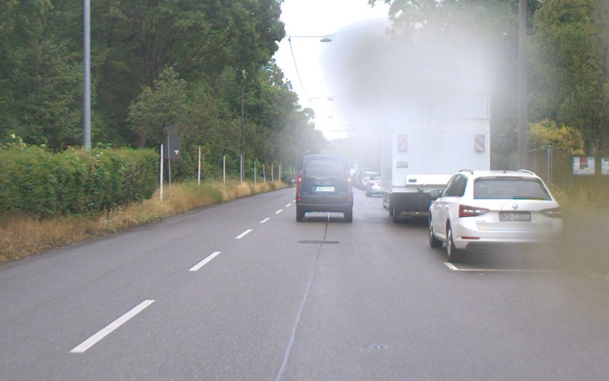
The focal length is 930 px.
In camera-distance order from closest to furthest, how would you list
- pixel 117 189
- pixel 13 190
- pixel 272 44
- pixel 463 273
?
pixel 463 273 < pixel 13 190 < pixel 117 189 < pixel 272 44

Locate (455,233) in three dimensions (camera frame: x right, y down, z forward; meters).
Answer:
(2.50, 0.69, 15.42)

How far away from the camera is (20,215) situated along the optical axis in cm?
1819

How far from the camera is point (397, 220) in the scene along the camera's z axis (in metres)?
26.3

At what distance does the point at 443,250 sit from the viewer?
17073mm

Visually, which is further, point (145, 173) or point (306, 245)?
point (145, 173)

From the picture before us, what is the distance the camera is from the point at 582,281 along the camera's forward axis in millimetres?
12500

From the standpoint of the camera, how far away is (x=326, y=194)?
82.9ft

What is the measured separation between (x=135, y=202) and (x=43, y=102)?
56.2 ft

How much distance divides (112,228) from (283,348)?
15.5 metres

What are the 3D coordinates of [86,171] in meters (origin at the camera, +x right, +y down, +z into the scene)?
(-4.91, -0.40, 20.92)

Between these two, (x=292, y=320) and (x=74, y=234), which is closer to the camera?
(x=292, y=320)

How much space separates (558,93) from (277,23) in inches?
889

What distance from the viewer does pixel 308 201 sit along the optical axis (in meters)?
25.3

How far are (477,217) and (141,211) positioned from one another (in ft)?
45.1

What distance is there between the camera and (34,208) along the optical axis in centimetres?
1845

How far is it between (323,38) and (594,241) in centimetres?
2613

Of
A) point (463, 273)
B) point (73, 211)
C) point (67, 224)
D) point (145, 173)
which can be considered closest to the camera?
point (463, 273)

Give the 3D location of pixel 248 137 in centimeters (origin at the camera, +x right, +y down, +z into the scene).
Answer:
(-358, -326, 5942)

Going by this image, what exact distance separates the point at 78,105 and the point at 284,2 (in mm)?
16780

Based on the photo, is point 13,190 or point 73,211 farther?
point 73,211

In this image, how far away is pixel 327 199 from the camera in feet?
82.9

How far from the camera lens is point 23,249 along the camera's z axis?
16.5 metres
